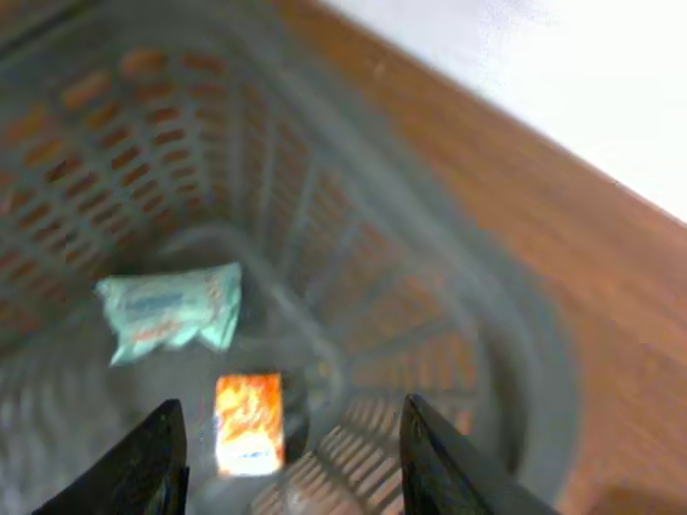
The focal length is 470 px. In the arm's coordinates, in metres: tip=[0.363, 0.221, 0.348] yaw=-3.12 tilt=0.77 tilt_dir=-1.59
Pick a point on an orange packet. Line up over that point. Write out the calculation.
Orange packet: at (249, 421)
Spot straight below the gripper: (279, 414)
Error right in the image ≈ -0.024 m
Error up in the image ≈ -0.005 m
Image right, in the arm's axes = (cos(yaw), sin(yaw)) = (cos(-3.12), sin(-3.12)) = (-1.000, -0.022)
Image up, in the arm's axes = (-sin(yaw), cos(yaw)) = (0.022, -1.000)
Move = error right · image right + error up · image up = -0.024 · (-1.000, -0.022) + (-0.005) · (0.022, -1.000) = (0.024, 0.006) m
Target = tip + move = (0.363, 0.221) + (0.024, 0.006) = (0.387, 0.227) m
Distance to move = √(0.024² + 0.006²) = 0.025 m
Lined up already (within 0.02 m)? 0.025 ≥ 0.02, so no
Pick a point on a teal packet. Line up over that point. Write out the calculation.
Teal packet: at (173, 311)
Spot straight below the gripper: (279, 414)
Error right in the image ≈ -0.091 m
Error up in the image ≈ 0.082 m
Image right, in the arm's axes = (cos(yaw), sin(yaw)) = (cos(-3.12), sin(-3.12)) = (-1.000, -0.022)
Image up, in the arm's axes = (-sin(yaw), cos(yaw)) = (0.022, -1.000)
Move = error right · image right + error up · image up = -0.091 · (-1.000, -0.022) + 0.082 · (0.022, -1.000) = (0.093, -0.080) m
Target = tip + move = (0.363, 0.221) + (0.093, -0.080) = (0.456, 0.141) m
Distance to move = √(0.093² + (-0.080)²) = 0.123 m
Lined up already (within 0.02 m)? 0.123 ≥ 0.02, so no
